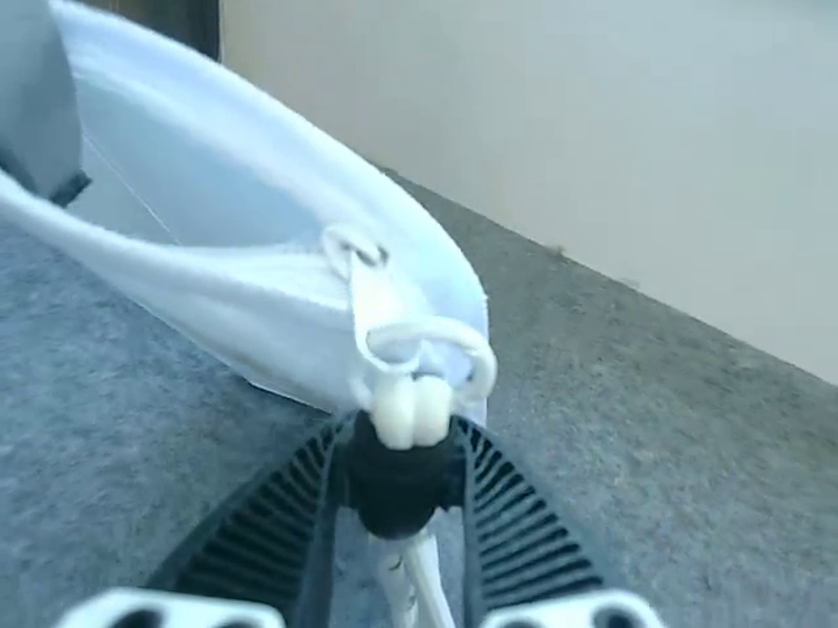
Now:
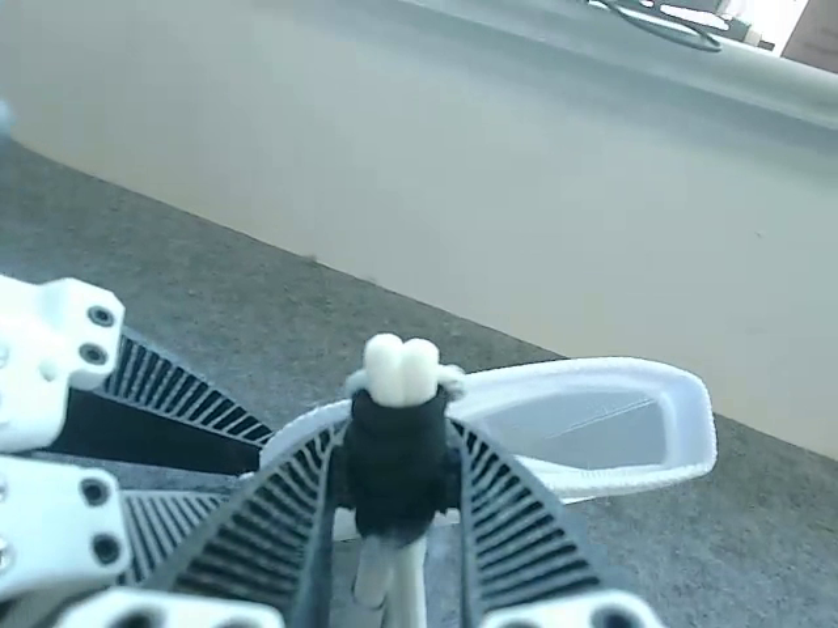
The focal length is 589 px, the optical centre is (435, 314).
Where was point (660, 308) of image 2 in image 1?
out of view
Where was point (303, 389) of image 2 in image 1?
[548, 407]
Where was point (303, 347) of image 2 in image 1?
[549, 355]
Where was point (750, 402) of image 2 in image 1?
out of view
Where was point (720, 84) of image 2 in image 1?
out of view
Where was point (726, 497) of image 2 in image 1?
out of view
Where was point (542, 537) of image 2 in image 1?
on the gripper
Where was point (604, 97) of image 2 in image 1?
out of view
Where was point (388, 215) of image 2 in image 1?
[671, 203]
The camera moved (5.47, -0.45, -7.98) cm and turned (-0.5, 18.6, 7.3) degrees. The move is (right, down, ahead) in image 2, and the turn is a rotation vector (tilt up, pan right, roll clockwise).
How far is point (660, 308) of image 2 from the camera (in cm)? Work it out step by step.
Same point in image 1: out of view, so can't triangulate
Depth by eye ≈ 50.1 cm
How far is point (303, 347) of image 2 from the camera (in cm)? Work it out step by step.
Same point in image 1: (549, 355)
Lens distortion: small
With the camera's turn undone = (549, 355) rotated by (0.5, -18.6, -7.3) degrees = (360, 347)
Shift in x = 360 - 303 = 57 px
Pixels from centre = 360 - 435 = -75 px
Depth = (focal length * move right - pixels from centre * move ahead) / shift = (589 * 5.47 - (-75) * (-7.98)) / 57 = (3221.83 - 598.5) / 57 = 2623.33 / 57 = 46.0 cm
